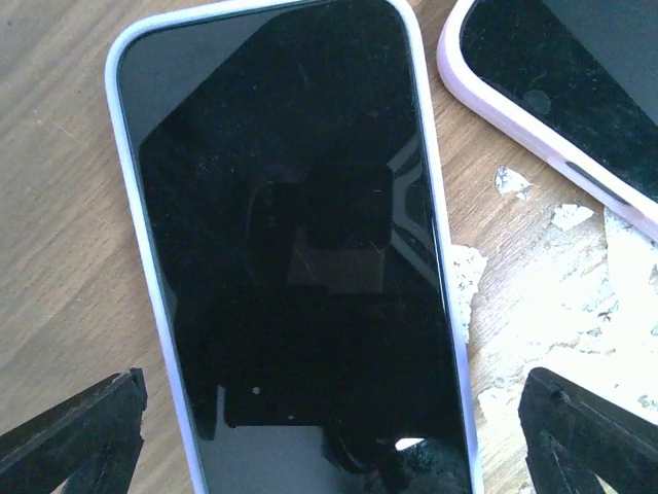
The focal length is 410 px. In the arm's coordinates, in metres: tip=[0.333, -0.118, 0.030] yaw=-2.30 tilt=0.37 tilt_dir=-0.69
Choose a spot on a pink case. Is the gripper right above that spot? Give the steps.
Pink case: pixel (631, 205)
Where the gripper would land: (331, 378)
Gap right in the picture ≈ 0.073 m
Gap up in the picture ≈ 0.044 m
Picture right, in the arm's axes = (cos(yaw), sin(yaw)) = (cos(-2.30), sin(-2.30)) = (-0.666, -0.746)
Picture up, in the arm's axes = (-sin(yaw), cos(yaw)) = (0.746, -0.666)
Move = gap right * picture right + gap up * picture up = 0.073 * (-0.666, -0.746) + 0.044 * (0.746, -0.666) = (-0.016, -0.084) m
Goal = tip + move = (0.333, -0.118) + (-0.016, -0.084) = (0.317, -0.202) m
Length of the move = sqrt((-0.016)^2 + (-0.084)^2) = 0.086 m
Lined up (within 0.02 m)? 0.086 >= 0.02, so no
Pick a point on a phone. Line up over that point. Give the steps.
Phone: pixel (272, 122)
Where the gripper would land: (331, 378)
Gap right in the picture ≈ -0.013 m
Gap up in the picture ≈ 0.065 m
Picture right, in the arm's axes = (cos(yaw), sin(yaw)) = (cos(-2.30), sin(-2.30)) = (-0.666, -0.746)
Picture up, in the arm's axes = (-sin(yaw), cos(yaw)) = (0.746, -0.666)
Move = gap right * picture right + gap up * picture up = -0.013 * (-0.666, -0.746) + 0.065 * (0.746, -0.666) = (0.057, -0.034) m
Goal = tip + move = (0.333, -0.118) + (0.057, -0.034) = (0.390, -0.152) m
Length of the move = sqrt(0.057^2 + (-0.034)^2) = 0.066 m
Already lined up (within 0.02 m)? 0.066 >= 0.02, so no
